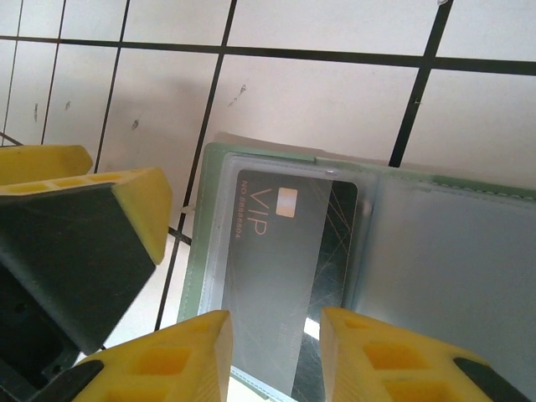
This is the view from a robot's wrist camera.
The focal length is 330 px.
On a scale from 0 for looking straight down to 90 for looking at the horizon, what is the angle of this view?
35°
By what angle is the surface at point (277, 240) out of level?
1°
